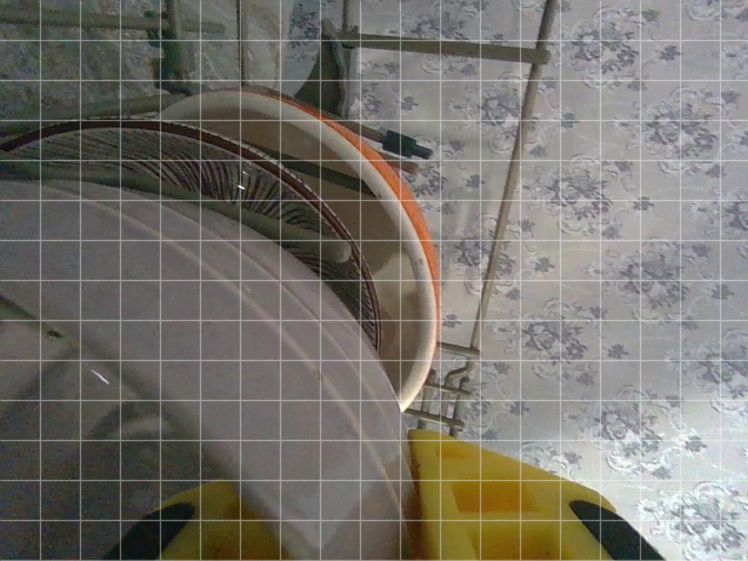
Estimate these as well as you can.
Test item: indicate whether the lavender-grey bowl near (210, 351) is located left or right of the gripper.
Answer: left
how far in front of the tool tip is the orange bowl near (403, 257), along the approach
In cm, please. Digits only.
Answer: 5.8
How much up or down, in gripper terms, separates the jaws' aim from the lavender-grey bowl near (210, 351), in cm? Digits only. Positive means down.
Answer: -4.0
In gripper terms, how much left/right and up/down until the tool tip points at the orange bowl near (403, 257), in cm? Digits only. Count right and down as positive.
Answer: 0.8, -1.9
